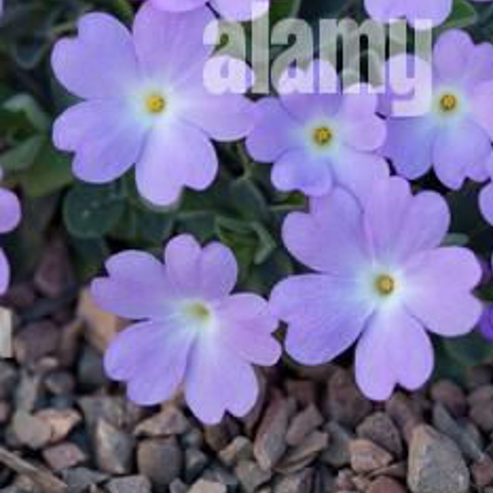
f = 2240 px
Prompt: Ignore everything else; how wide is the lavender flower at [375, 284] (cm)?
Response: ~2.4 centimeters.

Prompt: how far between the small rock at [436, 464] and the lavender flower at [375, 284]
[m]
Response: ~0.023 meters.

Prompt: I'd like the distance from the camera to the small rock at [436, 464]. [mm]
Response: ~265 millimeters.

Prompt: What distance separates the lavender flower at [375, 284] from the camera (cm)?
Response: ~26.3 centimeters.

